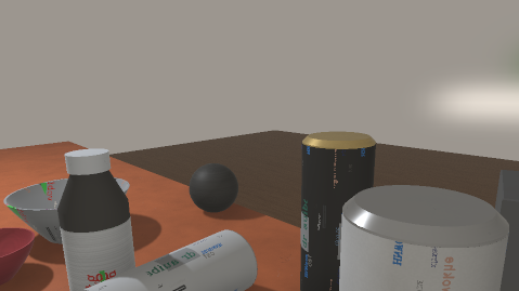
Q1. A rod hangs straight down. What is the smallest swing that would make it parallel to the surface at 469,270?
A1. ~0°.

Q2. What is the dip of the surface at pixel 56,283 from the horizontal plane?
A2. ~0°.

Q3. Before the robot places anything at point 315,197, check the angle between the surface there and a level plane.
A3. ~90°.

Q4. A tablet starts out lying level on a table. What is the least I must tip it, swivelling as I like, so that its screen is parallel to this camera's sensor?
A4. ~80°.

